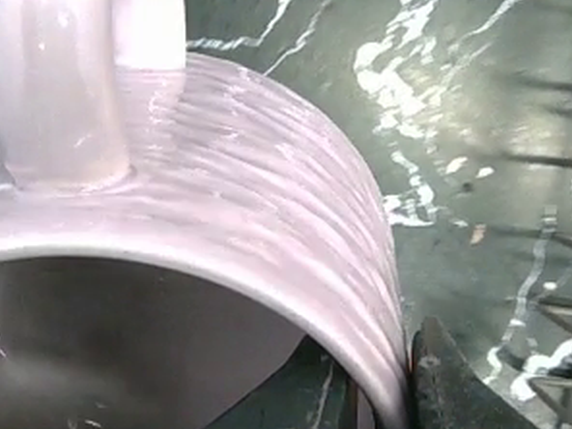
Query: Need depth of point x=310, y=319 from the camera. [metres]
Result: 0.097 metres
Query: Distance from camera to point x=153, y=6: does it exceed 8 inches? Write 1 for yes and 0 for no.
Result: 0
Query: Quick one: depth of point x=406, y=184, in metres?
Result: 0.283 metres
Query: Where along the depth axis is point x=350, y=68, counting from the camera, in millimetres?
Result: 277 millimetres
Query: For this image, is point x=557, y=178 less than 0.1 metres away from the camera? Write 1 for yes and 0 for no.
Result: 0
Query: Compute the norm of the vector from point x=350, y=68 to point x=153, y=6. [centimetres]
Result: 14.9 centimetres
